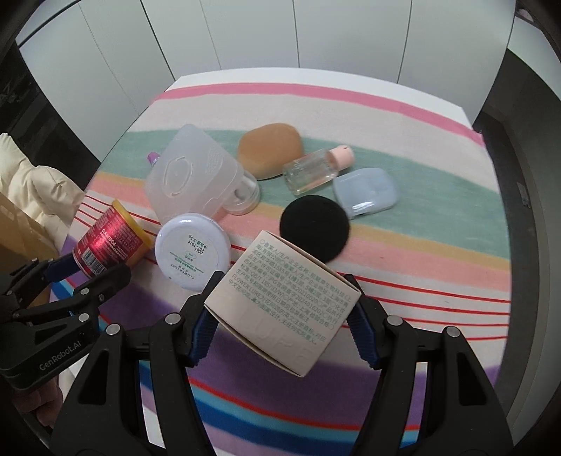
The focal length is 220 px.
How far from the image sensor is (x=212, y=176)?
144mm

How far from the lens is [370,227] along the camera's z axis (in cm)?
16.3

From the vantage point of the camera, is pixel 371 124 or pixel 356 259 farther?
pixel 371 124

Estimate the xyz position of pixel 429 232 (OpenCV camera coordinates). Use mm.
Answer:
(127, 10, 154)

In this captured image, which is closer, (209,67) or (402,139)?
(402,139)

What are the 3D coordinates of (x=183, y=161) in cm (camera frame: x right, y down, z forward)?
(-8.0, -4.8, 16.0)

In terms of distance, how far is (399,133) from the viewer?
0.205 m

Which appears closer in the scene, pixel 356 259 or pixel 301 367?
pixel 301 367

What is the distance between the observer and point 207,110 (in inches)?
10.12

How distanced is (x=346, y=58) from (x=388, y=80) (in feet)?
0.702

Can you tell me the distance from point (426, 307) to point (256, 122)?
25.1 centimetres

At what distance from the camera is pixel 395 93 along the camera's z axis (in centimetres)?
24.2

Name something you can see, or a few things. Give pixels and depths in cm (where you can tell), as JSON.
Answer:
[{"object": "blue case", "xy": [365, 191], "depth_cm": 16.4}, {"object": "tan sponge", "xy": [270, 149], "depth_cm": 18.7}, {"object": "clear square container", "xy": [189, 175]}, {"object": "small clear bottle", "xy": [316, 168]}, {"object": "black sponge puff", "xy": [314, 226], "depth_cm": 16.0}, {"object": "white round jar", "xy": [193, 256], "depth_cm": 13.7}]

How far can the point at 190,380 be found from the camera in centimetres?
12.3

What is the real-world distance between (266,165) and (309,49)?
0.922 m

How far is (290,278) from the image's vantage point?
8.2 centimetres

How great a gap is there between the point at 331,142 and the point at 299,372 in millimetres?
200

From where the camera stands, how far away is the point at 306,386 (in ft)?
0.385
